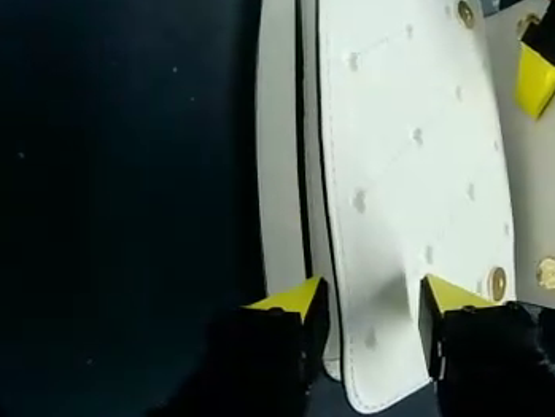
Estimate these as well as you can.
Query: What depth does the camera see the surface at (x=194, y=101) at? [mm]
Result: The scene depth at the surface at (x=194, y=101) is 131 mm.
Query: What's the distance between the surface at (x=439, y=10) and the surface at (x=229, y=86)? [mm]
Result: From the surface at (x=439, y=10) to the surface at (x=229, y=86) it is 112 mm.
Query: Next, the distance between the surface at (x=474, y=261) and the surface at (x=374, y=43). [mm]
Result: In the real scene, the surface at (x=474, y=261) and the surface at (x=374, y=43) are separated by 108 mm, point to point.
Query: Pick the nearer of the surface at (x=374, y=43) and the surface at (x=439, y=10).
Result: Measured from the camera, the closer of the surface at (x=374, y=43) and the surface at (x=439, y=10) is the surface at (x=374, y=43).
